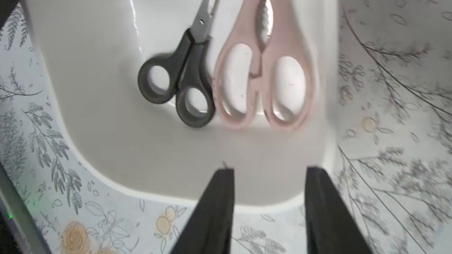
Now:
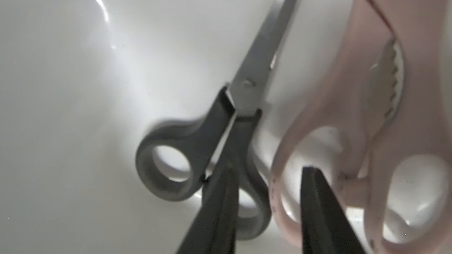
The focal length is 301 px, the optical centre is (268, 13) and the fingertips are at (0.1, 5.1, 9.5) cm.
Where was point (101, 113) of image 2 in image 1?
[120, 47]
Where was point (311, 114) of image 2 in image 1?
[232, 41]
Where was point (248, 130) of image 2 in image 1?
[201, 51]
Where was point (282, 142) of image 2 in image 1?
[218, 56]
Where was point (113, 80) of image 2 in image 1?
[129, 28]
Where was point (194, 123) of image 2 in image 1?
[171, 52]
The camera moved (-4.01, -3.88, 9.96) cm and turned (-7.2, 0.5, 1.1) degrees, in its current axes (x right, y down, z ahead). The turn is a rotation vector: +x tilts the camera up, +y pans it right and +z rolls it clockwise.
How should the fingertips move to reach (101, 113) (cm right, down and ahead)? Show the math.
In image 1: (120, 47)
Lens distortion: small
Corrected for the turn = (120, 47) rotated by (7.2, -0.5, -1.1) degrees = (118, 12)
Shift in y = 12 − 113 = -101 px
Pixels from centre = 12 − 13 = -1 px
Depth = (focal length × move down − pixels from centre × move ahead) / shift = (301 × (-3.88) − (-1) × 9.96) / (-101) = (-1167.88 − (-9.96)) / (-101) = -1157.92 / (-101) = 11.5 cm
Right of the camera ≈ -6.4 cm
Down from the camera ≈ 3.6 cm
From the fingertips = (right, down, depth) − fingertips = (-6.4, 3.6, 11.5) − (0.1, 5.1, 9.5) = (-6.5, -1.5, 2.0) cm
Between the fingers? no
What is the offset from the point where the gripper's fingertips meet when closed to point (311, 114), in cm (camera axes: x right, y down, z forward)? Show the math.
In image 1: (232, 41)
Lens distortion: small
Corrected for the turn = (232, 41) rotated by (7.2, -0.5, -1.1) degrees = (230, 4)
Shift in y = 4 − 114 = -110 px
Pixels from centre = 4 − 13 = -9 px
Depth = (focal length × move down − pixels from centre × move ahead) / shift = (301 × (-3.88) − (-9) × 9.96) / (-110) = (-1167.88 − (-89.64)) / (-110) = -1078.24 / (-110) = 9.8 cm
Right of the camera ≈ 1.4 cm
Down from the camera ≈ 3.1 cm
From the fingertips = (right, down, depth) − fingertips = (1.4, 3.1, 9.8) − (0.1, 5.1, 9.5) = (1.3, -2.0, 0.3) cm
Between the fingers? maybe
